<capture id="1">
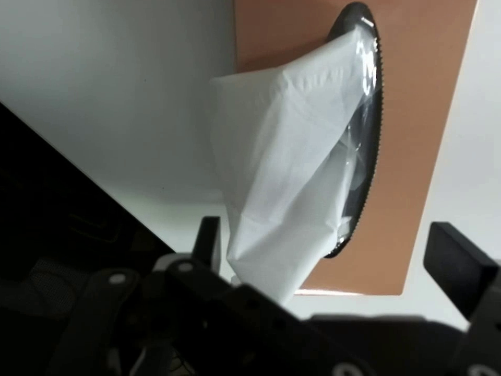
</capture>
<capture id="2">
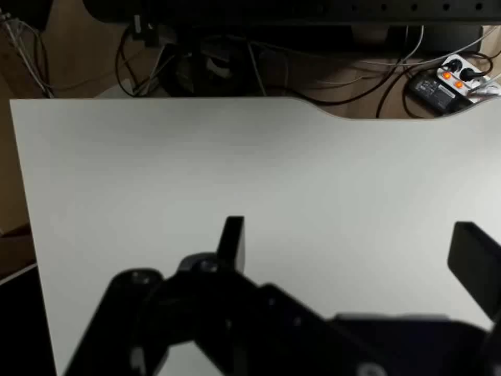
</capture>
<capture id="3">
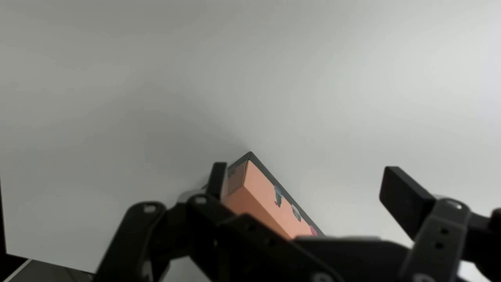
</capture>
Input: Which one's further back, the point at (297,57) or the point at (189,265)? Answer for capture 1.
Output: The point at (297,57)
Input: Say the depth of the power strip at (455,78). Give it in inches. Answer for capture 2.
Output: 37.9 inches
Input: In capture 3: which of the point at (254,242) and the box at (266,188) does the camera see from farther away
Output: The box at (266,188)
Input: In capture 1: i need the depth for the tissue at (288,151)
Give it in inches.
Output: 7.2 inches
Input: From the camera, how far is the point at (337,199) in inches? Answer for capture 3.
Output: 19.6 inches
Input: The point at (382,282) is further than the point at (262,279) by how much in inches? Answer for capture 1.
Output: 3.9 inches
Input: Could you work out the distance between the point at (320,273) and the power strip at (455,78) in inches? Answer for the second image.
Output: 28.1 inches
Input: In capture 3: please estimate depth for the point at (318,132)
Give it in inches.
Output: 18.0 inches
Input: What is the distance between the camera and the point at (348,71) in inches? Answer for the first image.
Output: 7.4 inches
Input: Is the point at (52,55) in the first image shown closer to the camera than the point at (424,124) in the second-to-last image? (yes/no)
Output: Yes
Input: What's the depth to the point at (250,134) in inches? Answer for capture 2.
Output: 21.6 inches
